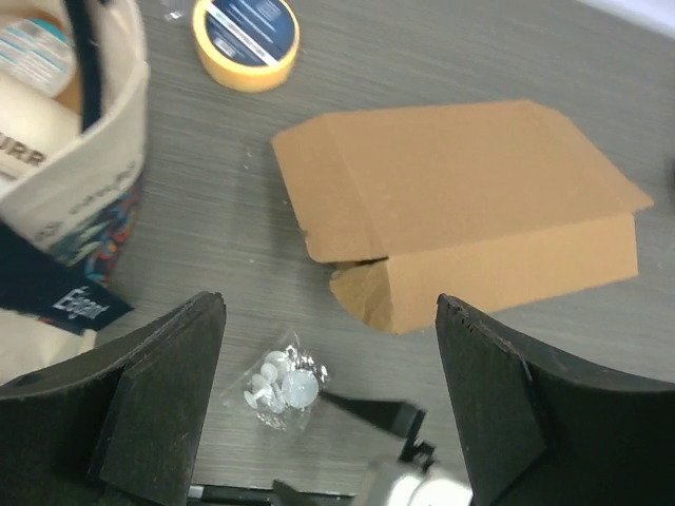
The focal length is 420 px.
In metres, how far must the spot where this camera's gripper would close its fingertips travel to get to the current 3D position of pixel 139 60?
0.147

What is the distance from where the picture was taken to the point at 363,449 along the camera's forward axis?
42.5 cm

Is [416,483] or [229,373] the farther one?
[229,373]

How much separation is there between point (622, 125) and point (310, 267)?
51.0cm

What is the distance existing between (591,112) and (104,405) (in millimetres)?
689

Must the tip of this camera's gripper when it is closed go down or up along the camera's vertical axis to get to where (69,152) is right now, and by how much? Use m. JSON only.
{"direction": "up", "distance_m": 0.062}

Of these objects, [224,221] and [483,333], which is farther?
[224,221]

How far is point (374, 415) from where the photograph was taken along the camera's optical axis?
28.2cm

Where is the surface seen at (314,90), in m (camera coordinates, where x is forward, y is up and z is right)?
(0.477, 0.191, -0.027)

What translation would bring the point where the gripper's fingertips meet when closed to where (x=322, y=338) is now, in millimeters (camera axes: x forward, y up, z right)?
(283, -69, -14)

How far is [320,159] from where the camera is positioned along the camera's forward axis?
370mm

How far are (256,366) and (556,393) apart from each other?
369mm

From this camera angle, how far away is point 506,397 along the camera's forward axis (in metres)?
0.093

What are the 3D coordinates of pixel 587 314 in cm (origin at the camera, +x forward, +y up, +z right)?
(52.5, -7.6, 31.9)

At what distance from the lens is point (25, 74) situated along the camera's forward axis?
350 millimetres

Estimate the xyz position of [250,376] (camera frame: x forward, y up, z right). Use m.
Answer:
(0.408, -0.120, -0.087)

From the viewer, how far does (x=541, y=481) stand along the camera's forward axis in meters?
0.078

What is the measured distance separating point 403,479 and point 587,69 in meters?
0.648

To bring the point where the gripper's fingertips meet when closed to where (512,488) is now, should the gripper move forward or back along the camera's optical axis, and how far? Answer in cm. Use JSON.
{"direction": "back", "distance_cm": 5.8}

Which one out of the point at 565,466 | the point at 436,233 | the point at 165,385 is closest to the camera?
the point at 565,466

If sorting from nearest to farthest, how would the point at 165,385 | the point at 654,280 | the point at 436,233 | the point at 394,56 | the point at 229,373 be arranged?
1. the point at 165,385
2. the point at 436,233
3. the point at 229,373
4. the point at 394,56
5. the point at 654,280

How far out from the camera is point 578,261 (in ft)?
1.212

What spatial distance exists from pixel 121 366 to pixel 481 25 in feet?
2.058

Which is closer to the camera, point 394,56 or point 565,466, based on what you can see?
point 565,466

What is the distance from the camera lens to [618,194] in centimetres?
40.2

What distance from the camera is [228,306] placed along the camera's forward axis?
1.357 ft

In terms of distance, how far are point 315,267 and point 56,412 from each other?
382mm
